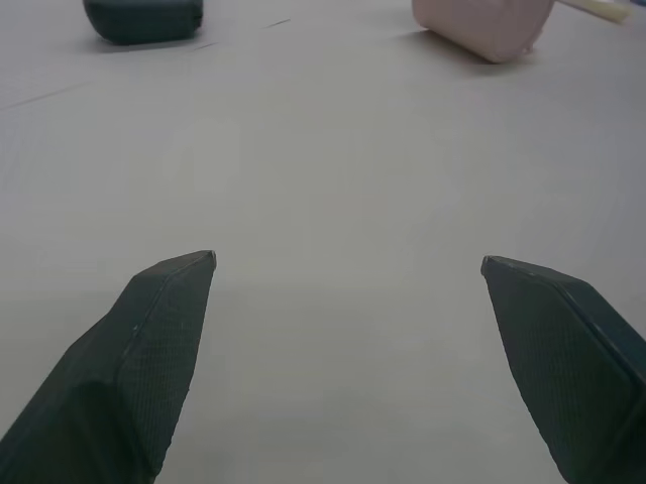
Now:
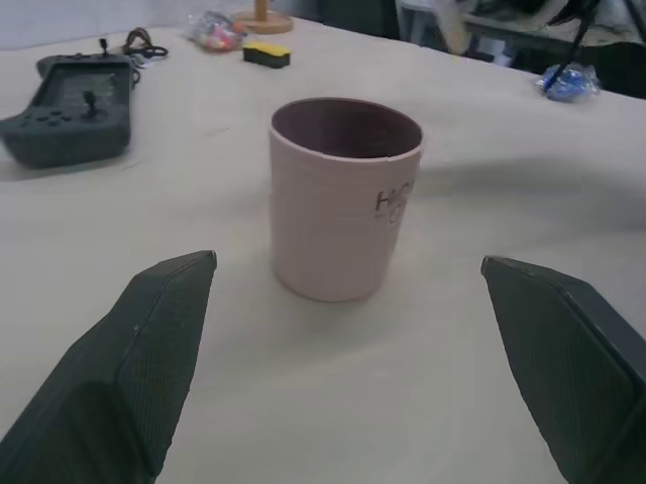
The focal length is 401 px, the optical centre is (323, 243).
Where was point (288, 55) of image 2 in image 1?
out of view
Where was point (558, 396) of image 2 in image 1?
on the gripper
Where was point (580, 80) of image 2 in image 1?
out of view
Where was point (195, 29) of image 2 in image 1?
out of view
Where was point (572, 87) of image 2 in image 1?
out of view
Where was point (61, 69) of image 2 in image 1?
out of view
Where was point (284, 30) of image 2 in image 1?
out of view
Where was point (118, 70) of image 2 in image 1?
out of view
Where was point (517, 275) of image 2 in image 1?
on the gripper
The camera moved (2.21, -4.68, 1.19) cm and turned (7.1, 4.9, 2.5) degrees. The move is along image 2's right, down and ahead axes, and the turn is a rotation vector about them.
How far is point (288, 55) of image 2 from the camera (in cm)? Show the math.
In image 1: out of view, so can't triangulate
Depth ≈ 59.0 cm
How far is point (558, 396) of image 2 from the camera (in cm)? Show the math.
In image 1: it moves with the camera, so can't triangulate
Depth ≈ 7.1 cm
